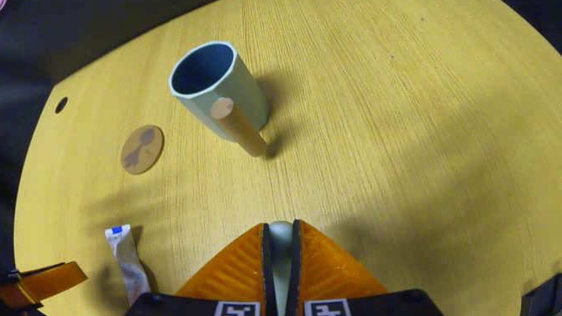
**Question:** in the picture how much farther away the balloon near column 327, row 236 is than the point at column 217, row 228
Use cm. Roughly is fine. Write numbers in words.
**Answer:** Not visible

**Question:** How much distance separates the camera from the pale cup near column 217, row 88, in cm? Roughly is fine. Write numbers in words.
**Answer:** Twenty-two centimetres

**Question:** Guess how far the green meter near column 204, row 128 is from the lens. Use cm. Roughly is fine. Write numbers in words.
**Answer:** Not in the image

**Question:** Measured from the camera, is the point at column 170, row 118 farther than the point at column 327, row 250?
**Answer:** Yes

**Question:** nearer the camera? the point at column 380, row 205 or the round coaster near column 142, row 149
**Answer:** The point at column 380, row 205

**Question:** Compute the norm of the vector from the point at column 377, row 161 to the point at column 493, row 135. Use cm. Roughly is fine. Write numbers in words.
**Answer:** Thirteen centimetres

